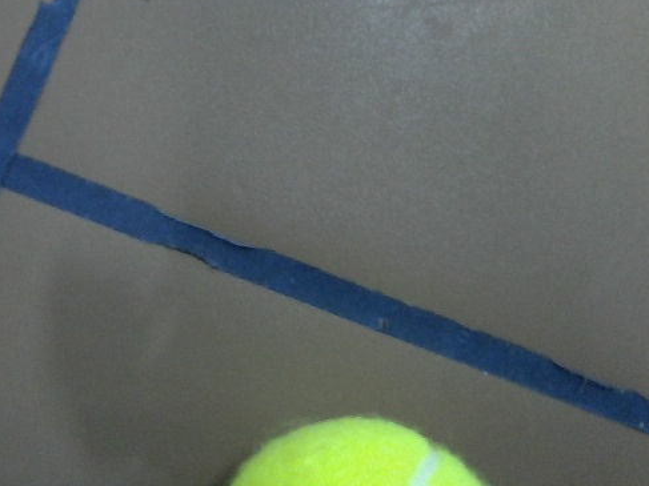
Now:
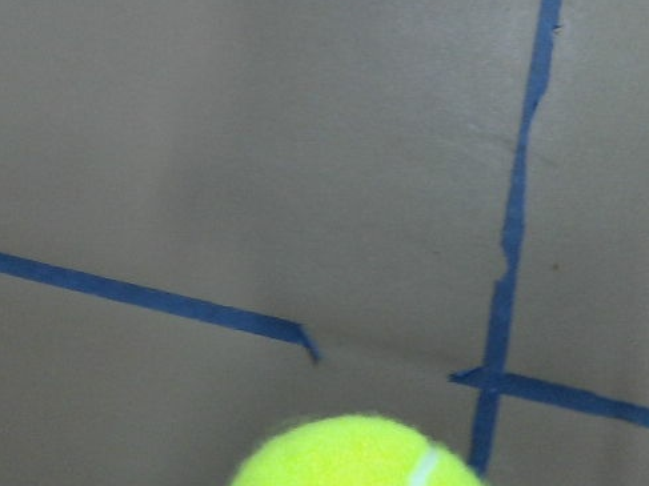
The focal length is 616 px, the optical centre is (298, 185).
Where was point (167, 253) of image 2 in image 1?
out of view
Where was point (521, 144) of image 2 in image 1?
out of view
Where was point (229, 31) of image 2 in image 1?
out of view
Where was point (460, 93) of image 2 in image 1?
out of view
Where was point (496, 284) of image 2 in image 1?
[41, 8]
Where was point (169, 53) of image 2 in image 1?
out of view
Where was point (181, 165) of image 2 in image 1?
out of view
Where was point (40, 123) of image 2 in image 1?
out of view
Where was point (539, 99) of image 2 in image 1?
out of view
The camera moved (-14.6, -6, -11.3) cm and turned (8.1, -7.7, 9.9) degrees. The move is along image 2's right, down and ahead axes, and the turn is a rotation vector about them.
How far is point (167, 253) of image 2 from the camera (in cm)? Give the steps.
Match in image 1: out of view, so can't triangulate
Estimated depth ≈ 31.4 cm
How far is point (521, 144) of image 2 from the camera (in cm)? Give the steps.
Match in image 1: out of view, so can't triangulate
Estimated depth ≈ 30.6 cm
